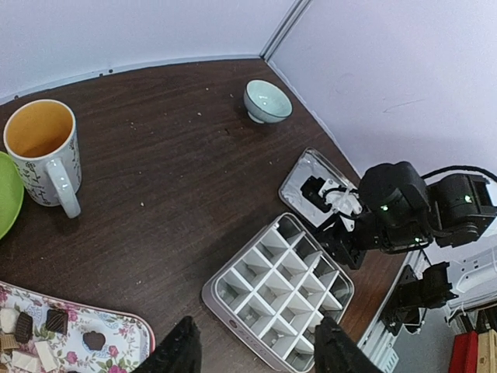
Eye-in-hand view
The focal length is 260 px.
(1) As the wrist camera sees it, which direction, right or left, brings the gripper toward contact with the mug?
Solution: left
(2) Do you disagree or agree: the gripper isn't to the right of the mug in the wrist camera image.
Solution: disagree
